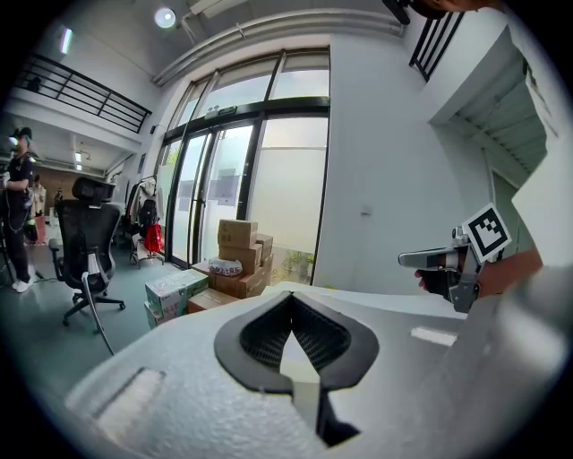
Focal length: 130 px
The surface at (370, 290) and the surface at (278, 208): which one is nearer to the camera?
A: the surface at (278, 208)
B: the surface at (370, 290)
B
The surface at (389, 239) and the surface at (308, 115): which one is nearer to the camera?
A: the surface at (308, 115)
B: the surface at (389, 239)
B
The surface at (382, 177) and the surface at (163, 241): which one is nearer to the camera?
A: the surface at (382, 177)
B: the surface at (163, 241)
A
